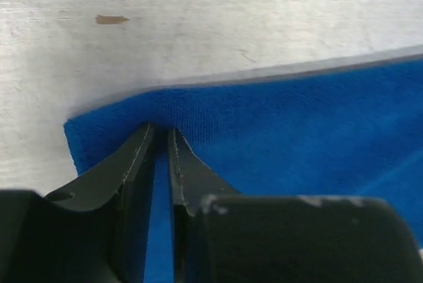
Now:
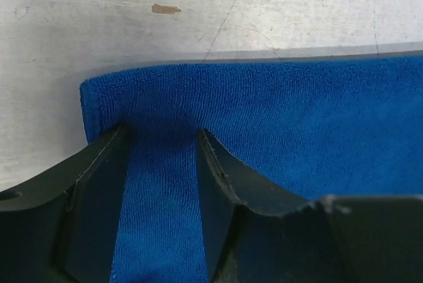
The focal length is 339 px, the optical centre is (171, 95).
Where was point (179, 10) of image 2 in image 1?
[126, 19]
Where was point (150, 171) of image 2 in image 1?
hidden
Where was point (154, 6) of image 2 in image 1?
[98, 17]
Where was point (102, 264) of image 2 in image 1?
on the gripper
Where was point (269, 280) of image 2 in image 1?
on the gripper
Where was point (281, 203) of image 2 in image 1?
on the gripper
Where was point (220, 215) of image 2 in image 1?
on the gripper
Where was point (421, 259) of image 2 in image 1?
on the gripper
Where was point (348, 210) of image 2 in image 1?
on the gripper
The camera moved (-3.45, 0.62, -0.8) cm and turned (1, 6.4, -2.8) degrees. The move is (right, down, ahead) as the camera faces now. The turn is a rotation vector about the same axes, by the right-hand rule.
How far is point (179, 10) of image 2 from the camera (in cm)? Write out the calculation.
Match in image 1: (126, 19)
Lens distortion: small
With the camera's turn undone = (126, 19) rotated by (-1, -6.4, 2.8) degrees = (91, 21)
Shift in x = 91 - 179 = -88 px
Pixels from centre = 91 - 171 = -80 px
Depth = (focal length * move right - pixels from centre * move ahead) / shift = (339 * (-3.45) - (-80) * (-0.8)) / (-88) = (-1169.55 - 64) / (-88) = -1233.55 / (-88) = 14.0 cm
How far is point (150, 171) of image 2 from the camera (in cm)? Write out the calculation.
Match in image 1: hidden, so can't triangulate
Depth: about 16.1 cm
